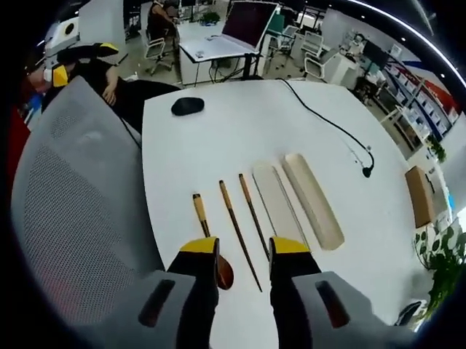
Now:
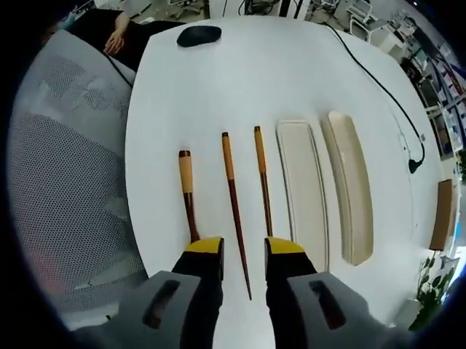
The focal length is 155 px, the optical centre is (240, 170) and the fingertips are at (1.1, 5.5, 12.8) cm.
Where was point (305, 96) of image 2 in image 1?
[268, 147]
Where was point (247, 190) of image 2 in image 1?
[241, 214]
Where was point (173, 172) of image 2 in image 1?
[190, 208]
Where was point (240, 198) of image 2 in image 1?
[238, 220]
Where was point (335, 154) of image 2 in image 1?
[294, 182]
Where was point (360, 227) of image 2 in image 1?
[328, 225]
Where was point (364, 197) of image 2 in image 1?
[324, 204]
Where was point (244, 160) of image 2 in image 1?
[236, 196]
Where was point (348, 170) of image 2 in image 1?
[306, 190]
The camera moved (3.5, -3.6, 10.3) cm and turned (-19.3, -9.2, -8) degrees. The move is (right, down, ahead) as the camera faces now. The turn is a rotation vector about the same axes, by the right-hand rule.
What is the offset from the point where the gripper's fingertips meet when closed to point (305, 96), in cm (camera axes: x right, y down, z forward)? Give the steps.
Match in image 1: (268, 147)
Lens distortion: too large to triangulate
Depth by eye ≈ 22.0 cm
Right of the camera ≈ 10.8 cm
Down from the camera ≈ -12.3 cm
From the fingertips = (right, down, depth) - fingertips = (10.8, -12.3, 22.0) - (1.1, 5.5, 12.8) = (9.7, -17.8, 9.2) cm
Is that point where the fingertips would close? no
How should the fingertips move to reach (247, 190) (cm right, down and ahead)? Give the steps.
Match in image 1: (241, 214)
Lens distortion: too large to triangulate
Depth by eye ≈ 18.9 cm
Right of the camera = (x - centre x) · depth / focal length = (247 - 240) · 18.9 / 155 = 0.9 cm
Down from the camera = (y - centre y) · depth / focal length = (190 - 170) · 18.9 / 155 = 2.4 cm
From the fingertips = (right, down, depth) - fingertips = (0.9, 2.4, 18.9) - (1.1, 5.5, 12.8) = (-0.2, -3.1, 6.1) cm
Is that point where the fingertips would close? no
